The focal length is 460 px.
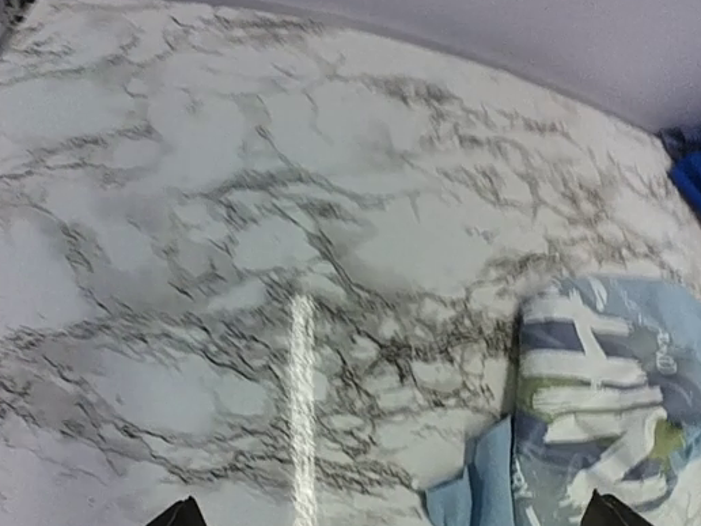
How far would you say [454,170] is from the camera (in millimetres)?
385

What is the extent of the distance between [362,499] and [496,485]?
9.0cm

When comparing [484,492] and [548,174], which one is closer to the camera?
[484,492]

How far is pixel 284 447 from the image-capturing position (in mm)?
264

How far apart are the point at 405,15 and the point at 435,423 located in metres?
0.395

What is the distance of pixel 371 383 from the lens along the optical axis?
0.295m

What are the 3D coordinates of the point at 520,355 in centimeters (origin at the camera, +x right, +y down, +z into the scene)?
(12.6, 6.8, 31.9)

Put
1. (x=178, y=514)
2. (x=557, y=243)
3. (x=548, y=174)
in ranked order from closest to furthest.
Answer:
1. (x=178, y=514)
2. (x=557, y=243)
3. (x=548, y=174)

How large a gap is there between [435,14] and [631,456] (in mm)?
446

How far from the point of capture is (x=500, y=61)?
479 millimetres

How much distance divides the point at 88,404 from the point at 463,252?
29.1 cm

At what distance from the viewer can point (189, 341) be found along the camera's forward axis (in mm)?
272

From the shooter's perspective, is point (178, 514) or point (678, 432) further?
point (678, 432)

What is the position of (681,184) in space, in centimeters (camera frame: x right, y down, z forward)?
(44.5, -11.6, 50.4)

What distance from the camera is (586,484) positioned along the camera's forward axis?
0.851ft

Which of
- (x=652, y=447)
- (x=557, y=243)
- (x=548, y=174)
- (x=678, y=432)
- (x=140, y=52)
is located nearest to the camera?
(x=652, y=447)

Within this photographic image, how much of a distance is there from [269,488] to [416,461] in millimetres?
99

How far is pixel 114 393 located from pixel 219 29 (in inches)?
12.38

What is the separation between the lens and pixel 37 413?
0.743ft

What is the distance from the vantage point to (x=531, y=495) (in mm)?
261

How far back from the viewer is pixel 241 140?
335mm

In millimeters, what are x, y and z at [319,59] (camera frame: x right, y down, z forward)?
(-30, -185, 390)

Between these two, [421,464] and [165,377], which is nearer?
[165,377]
